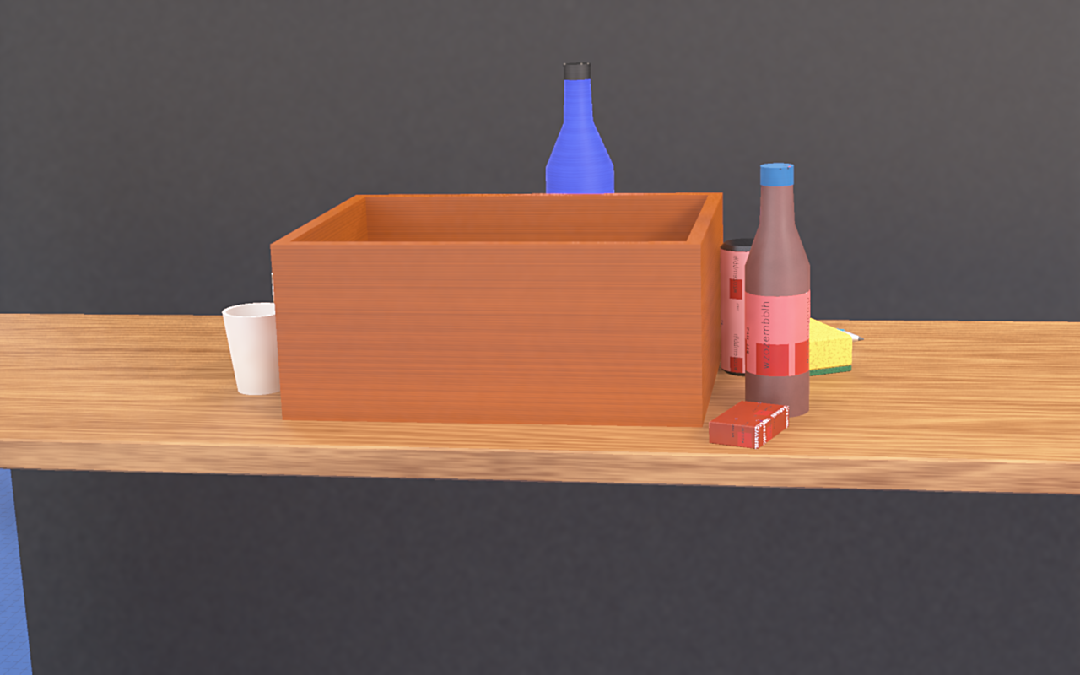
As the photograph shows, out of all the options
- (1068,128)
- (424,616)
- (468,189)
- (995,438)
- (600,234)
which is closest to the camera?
(995,438)

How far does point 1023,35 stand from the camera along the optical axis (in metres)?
2.121

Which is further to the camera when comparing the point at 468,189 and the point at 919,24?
the point at 468,189

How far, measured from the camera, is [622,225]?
6.071ft

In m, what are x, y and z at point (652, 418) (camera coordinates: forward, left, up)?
(1.596, -0.103, -0.074)

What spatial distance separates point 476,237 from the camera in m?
1.880

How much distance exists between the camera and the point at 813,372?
69.01 inches

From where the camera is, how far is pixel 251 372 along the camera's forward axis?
5.720 feet

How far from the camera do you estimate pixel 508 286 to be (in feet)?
5.215

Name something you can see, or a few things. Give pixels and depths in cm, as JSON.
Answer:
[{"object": "cup", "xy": [253, 347], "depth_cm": 173.4}, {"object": "box", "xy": [748, 424], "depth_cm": 152.2}]

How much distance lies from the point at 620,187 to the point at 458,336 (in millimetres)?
694

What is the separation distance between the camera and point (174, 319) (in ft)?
6.921

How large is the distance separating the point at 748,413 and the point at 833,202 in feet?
2.353

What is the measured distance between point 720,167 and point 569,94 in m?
0.367

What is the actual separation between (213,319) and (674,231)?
60.4 centimetres

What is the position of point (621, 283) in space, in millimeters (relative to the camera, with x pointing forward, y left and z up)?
(1571, -74, 49)

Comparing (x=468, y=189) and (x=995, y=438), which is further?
(x=468, y=189)

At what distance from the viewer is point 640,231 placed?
1849 mm
